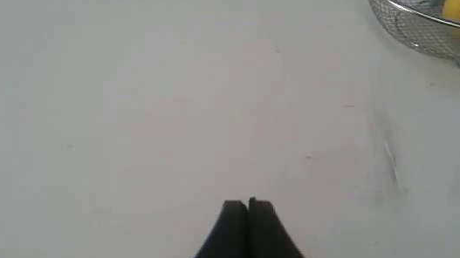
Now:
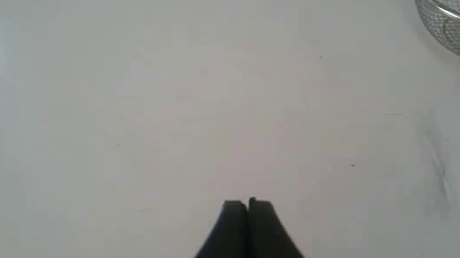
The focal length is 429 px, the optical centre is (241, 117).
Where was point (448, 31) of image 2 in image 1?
[399, 24]
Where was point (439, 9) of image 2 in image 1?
[390, 2]
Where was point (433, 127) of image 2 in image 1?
[385, 119]
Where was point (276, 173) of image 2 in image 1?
[231, 171]
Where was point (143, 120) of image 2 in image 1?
[93, 120]
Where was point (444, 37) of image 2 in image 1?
[396, 30]
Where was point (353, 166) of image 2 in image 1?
[308, 160]
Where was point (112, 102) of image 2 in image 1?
[59, 102]
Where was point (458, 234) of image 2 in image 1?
[409, 223]
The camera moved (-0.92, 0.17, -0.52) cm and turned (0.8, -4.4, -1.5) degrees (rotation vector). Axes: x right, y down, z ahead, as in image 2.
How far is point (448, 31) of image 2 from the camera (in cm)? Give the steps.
Same point in image 1: (399, 24)
Lens distortion: small
Corrected for the turn = (399, 24) rotated by (-0.8, 4.4, 1.5) degrees = (439, 32)
Disparity in x = 439 - 448 = -9 px, too small to triangulate
Depth by eye: about 37.6 cm
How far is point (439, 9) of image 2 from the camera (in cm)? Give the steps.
Same point in image 1: (390, 2)
Lens distortion: small
Corrected for the turn = (390, 2) rotated by (-0.8, 4.4, 1.5) degrees = (430, 9)
Disparity in x = 430 - 439 = -9 px, too small to triangulate
Depth by eye: about 35.5 cm
